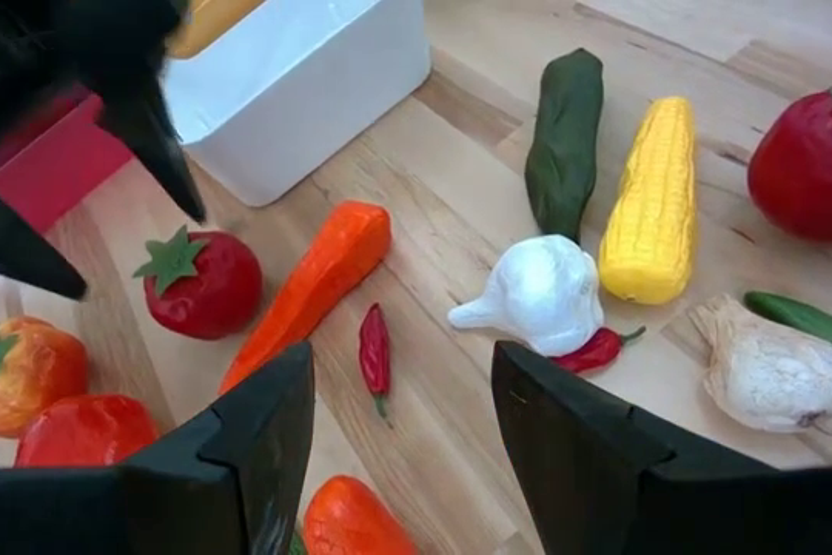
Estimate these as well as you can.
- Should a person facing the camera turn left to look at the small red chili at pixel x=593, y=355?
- yes
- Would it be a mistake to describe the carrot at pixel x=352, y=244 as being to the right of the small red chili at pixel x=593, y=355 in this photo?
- yes
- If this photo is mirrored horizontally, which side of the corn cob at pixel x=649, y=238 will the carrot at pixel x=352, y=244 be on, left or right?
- right
